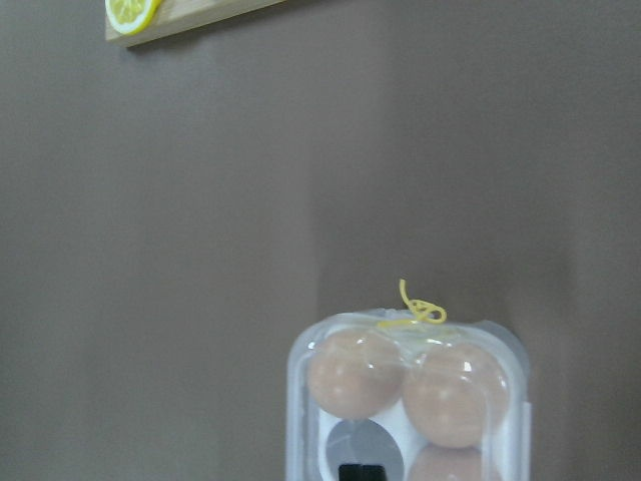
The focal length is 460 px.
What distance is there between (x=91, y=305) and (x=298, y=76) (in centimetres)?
26.9

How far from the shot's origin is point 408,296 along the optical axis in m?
0.252

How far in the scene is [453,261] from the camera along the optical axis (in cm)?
24.0

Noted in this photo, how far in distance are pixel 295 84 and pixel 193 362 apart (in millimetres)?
208

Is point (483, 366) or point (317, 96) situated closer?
point (483, 366)

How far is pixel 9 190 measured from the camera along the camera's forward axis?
1.555 ft

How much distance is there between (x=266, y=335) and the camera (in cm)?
30.3

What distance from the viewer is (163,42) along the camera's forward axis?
35.3 centimetres

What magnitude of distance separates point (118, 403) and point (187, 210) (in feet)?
0.580

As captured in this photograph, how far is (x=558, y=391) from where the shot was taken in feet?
0.707

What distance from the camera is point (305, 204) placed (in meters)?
0.287

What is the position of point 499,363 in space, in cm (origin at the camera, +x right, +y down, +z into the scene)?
(7.5, 5.2, 19.5)

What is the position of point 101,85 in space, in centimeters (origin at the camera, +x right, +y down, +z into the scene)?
(-18.7, -13.0, 39.3)

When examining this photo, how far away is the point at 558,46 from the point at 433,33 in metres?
0.063

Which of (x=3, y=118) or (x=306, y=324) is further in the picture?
(x=3, y=118)

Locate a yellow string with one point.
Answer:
(420,310)

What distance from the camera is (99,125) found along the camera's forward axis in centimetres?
39.5

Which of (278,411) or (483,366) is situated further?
(278,411)
